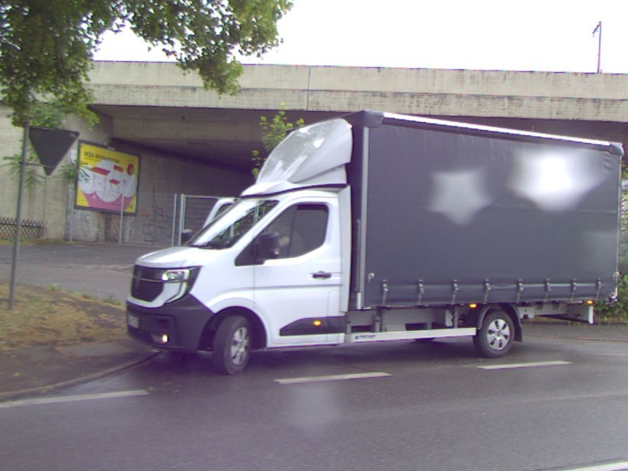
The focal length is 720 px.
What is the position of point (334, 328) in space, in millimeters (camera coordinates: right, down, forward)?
(271, 1163, 9243)

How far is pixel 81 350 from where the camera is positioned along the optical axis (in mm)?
9232

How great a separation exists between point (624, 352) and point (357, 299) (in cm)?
439

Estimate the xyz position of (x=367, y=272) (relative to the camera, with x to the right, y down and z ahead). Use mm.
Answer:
(696, 467, 9291)

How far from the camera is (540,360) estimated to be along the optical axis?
9682 millimetres

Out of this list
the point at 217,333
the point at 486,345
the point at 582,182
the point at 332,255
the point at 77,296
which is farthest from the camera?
the point at 77,296

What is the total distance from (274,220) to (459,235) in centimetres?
267

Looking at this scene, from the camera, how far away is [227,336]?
8.40m

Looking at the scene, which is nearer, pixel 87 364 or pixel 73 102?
pixel 87 364

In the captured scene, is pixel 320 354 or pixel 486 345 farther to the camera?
pixel 486 345

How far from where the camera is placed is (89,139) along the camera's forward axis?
31266mm

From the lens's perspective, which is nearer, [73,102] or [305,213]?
[305,213]

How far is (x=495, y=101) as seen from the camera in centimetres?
2720

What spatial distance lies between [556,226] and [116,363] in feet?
22.0

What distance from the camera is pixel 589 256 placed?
36.7 feet

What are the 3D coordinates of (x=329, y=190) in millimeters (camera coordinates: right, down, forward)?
(207, -557, 9287)

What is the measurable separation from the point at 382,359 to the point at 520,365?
1.81m

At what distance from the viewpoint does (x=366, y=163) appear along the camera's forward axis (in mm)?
9225

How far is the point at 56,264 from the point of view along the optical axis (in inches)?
815

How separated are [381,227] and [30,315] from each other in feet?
17.4

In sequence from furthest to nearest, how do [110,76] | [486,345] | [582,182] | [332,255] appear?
[110,76] → [582,182] → [486,345] → [332,255]

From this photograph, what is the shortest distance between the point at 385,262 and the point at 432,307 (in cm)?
160

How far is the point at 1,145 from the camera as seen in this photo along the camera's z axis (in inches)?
1207
